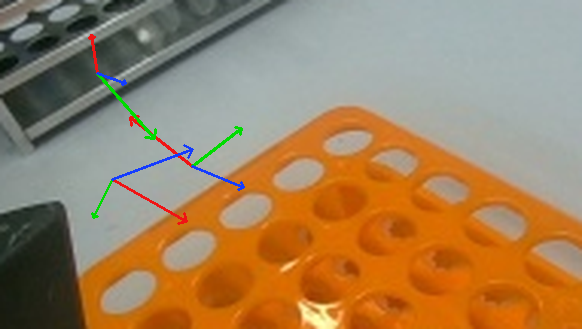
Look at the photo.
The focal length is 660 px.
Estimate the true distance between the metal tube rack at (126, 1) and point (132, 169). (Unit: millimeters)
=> 106
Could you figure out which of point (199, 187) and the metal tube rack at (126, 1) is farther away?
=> metal tube rack at (126, 1)
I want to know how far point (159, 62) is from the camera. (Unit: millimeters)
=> 401
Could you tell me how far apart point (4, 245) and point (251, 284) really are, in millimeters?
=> 123
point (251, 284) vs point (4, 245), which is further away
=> point (251, 284)
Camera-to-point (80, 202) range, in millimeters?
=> 331
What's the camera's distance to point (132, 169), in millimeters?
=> 340
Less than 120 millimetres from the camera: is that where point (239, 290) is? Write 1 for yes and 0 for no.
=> 0
